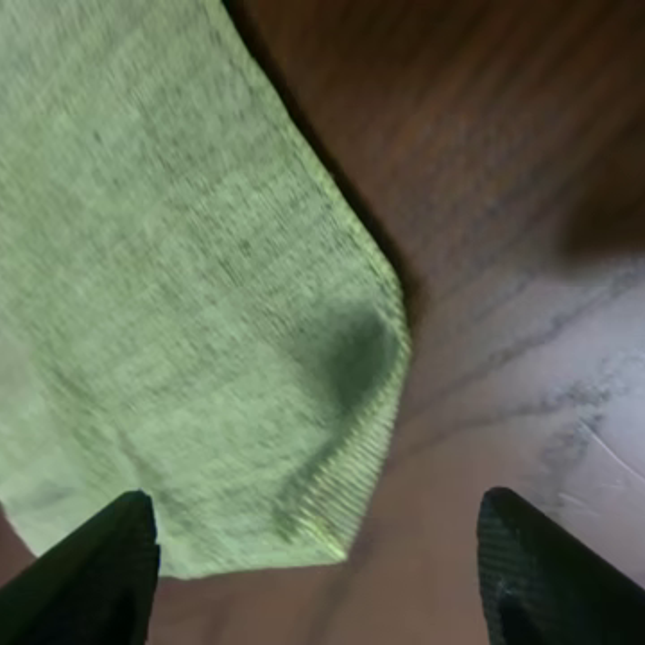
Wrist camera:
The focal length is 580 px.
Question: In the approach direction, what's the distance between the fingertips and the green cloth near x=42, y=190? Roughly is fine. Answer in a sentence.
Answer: Projected onto the approach axis, the distance from the fingertips to the green cloth near x=42, y=190 comes to 0.11 m.

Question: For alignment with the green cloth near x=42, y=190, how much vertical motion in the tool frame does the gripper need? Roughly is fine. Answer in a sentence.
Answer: On the wrist cam picture, the green cloth near x=42, y=190 is away from where the fingers aim, vertically, by 0.03 m up.

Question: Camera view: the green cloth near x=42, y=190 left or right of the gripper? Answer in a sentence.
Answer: Relative to the gripper, the green cloth near x=42, y=190 is on the left.

